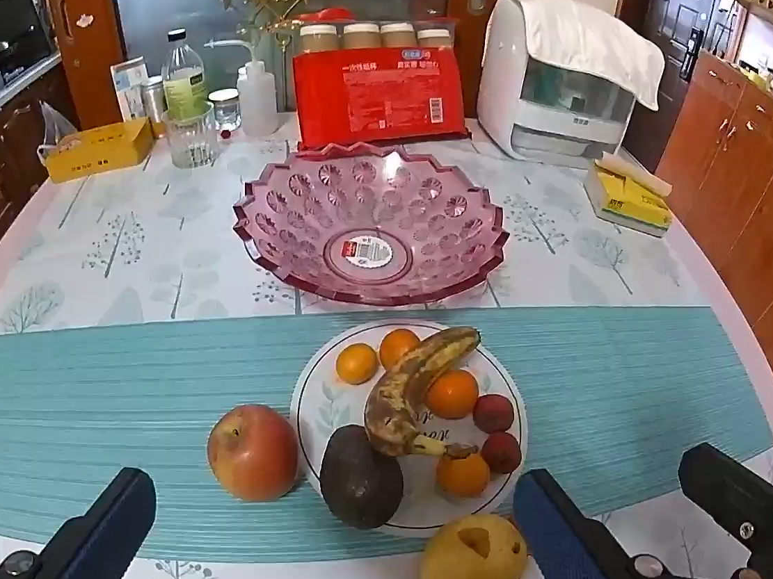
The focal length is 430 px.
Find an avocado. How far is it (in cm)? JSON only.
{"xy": [360, 481], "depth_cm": 26.6}
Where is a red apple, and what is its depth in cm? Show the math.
Location: (252, 443)
Edge pixels: (252, 404), (252, 500)
Apparent size = 500 - 404 = 96 px
Real size ≈ 6.7 cm
Depth = focal length × real size / apparent size = 430 × 6.7 / 96 = 30.0 cm
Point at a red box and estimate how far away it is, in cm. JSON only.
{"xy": [376, 92], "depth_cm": 55.0}
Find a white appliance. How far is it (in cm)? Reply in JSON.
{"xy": [542, 110], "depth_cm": 52.7}
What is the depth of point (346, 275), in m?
0.444
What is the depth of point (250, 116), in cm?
62.4
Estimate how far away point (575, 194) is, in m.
0.572
